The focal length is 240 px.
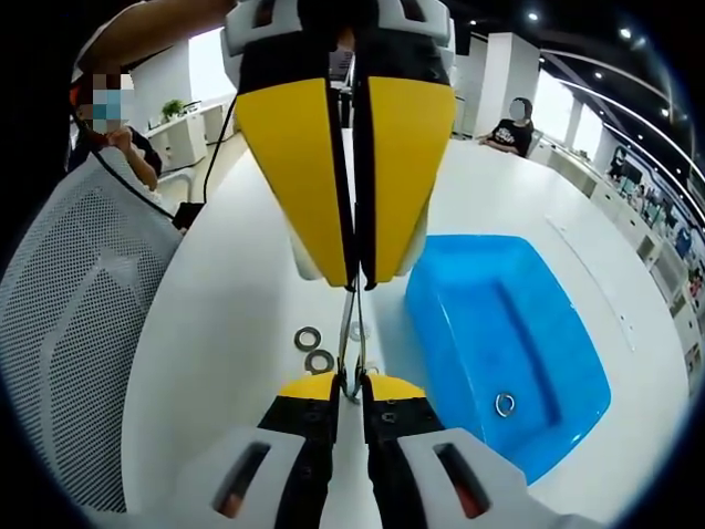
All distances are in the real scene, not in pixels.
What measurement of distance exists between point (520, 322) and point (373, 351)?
13.5 cm

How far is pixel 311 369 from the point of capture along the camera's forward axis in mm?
140

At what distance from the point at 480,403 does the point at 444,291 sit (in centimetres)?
9.7

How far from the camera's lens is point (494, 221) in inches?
11.10

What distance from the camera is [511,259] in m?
0.177

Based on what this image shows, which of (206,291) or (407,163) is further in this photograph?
(206,291)

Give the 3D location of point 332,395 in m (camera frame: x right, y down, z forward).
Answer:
(-0.008, 0.051, 0.081)

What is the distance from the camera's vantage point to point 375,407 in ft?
0.239

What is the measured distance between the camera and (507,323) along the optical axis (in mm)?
165

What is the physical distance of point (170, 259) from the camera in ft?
0.699

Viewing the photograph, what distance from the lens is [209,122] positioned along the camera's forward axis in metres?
2.712

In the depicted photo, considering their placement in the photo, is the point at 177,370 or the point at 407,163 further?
the point at 177,370

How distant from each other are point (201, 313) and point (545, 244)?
42.6cm

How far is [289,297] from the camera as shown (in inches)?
7.10

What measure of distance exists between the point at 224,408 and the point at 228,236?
18.0cm

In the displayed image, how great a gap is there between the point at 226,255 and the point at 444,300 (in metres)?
0.208

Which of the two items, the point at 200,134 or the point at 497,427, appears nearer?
the point at 497,427

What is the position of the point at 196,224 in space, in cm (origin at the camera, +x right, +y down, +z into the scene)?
(-19.9, -5.2, 24.8)

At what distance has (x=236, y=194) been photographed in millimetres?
301

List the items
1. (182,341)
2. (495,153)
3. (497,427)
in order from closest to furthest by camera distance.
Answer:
(497,427)
(182,341)
(495,153)

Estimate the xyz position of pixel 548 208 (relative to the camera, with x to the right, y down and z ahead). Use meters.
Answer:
(0.409, -0.120, 0.352)

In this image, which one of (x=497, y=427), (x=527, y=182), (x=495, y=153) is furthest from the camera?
(x=495, y=153)

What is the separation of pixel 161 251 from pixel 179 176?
31.10 inches
